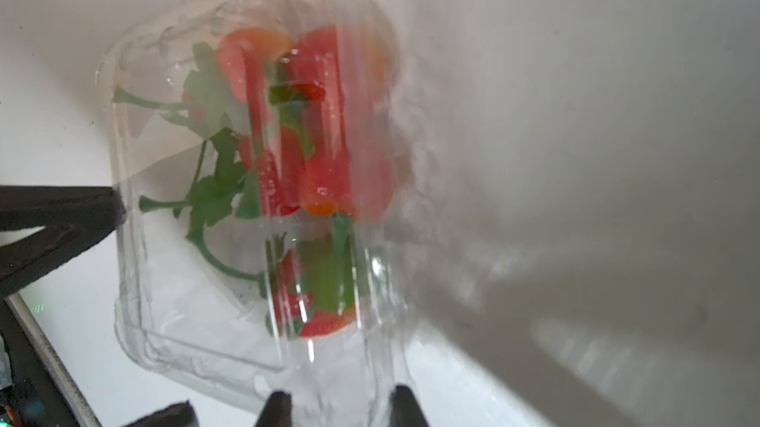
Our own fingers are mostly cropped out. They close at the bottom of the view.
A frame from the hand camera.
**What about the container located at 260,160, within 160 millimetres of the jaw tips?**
yes

